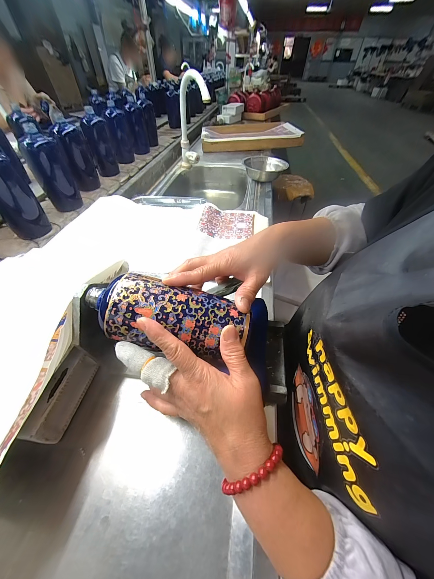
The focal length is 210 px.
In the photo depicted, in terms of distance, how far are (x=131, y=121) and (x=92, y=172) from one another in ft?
1.21

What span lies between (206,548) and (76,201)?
2.547ft

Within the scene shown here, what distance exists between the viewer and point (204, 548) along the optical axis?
0.19m

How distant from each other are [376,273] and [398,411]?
112 millimetres

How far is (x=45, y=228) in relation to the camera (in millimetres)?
528

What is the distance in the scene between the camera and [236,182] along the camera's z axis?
36.27 inches

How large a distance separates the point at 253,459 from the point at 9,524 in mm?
258

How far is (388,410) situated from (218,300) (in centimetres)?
16.4

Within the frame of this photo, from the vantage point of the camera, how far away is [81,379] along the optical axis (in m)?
0.27

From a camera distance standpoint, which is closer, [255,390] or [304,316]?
[255,390]

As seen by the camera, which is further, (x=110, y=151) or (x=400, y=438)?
(x=110, y=151)

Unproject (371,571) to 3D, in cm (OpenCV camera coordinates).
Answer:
(10.4, 19.0, 13.9)

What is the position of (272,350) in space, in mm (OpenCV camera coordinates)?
(81, 88, 301)

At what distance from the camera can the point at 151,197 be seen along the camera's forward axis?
0.64 metres

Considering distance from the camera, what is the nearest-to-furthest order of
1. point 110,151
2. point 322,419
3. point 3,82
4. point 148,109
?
1. point 322,419
2. point 110,151
3. point 148,109
4. point 3,82

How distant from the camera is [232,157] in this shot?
0.97m

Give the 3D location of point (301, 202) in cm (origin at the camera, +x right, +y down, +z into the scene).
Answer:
(54.5, -56.0, 132.6)

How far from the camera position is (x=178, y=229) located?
0.62 m

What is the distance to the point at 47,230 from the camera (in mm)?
532

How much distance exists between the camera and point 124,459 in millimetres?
238

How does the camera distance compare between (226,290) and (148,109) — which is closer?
(226,290)

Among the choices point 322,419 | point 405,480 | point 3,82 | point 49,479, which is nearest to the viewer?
point 405,480

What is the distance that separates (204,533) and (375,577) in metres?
0.14
